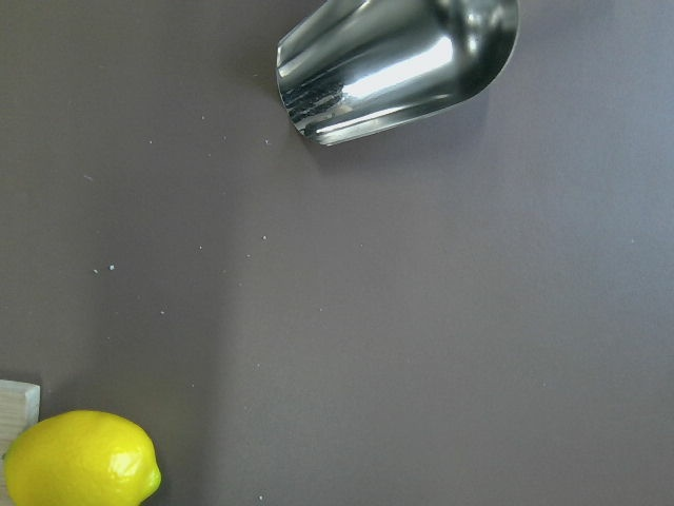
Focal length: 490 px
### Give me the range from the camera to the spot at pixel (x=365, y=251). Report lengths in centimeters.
From the lens, the spot at pixel (x=365, y=251) is about 32.9 centimeters away.

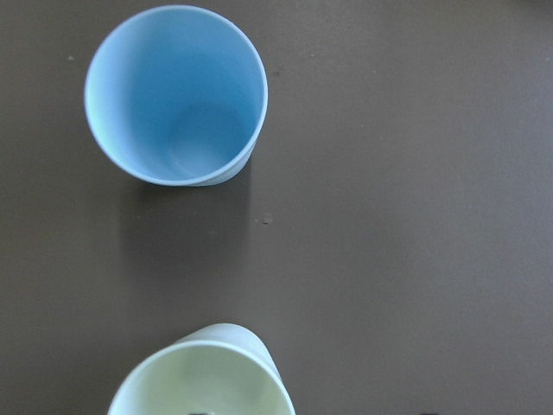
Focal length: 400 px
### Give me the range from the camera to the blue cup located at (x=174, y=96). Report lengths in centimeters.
From the lens, the blue cup located at (x=174, y=96) is about 23.2 centimeters away.

